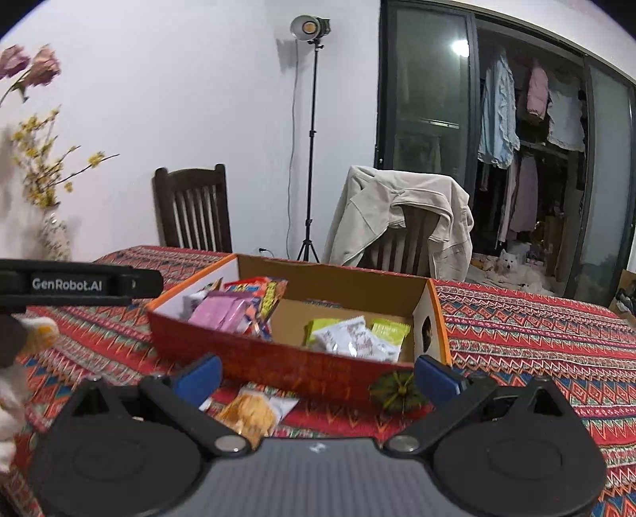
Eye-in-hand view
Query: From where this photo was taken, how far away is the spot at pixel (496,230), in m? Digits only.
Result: 2.767
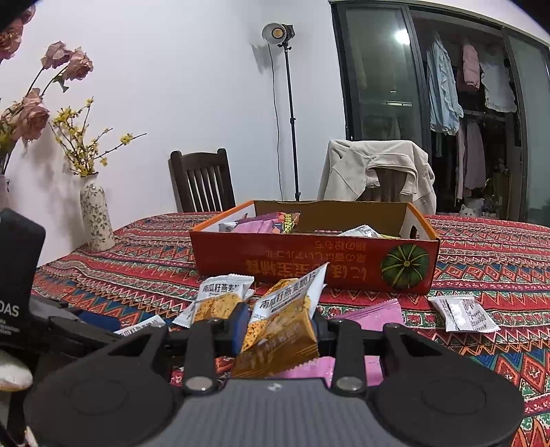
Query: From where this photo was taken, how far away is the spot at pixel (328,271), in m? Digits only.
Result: 0.298
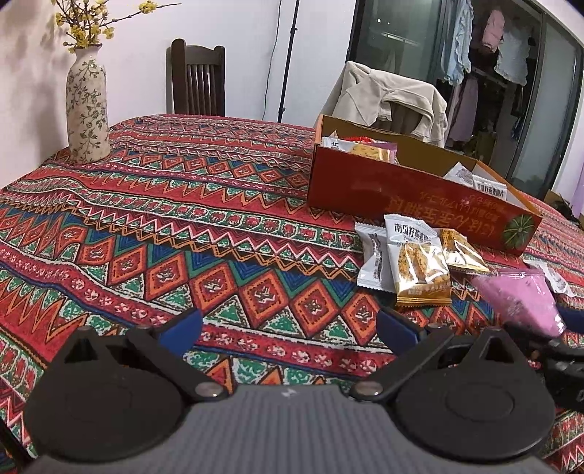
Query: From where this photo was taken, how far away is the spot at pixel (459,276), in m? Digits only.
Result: 0.233
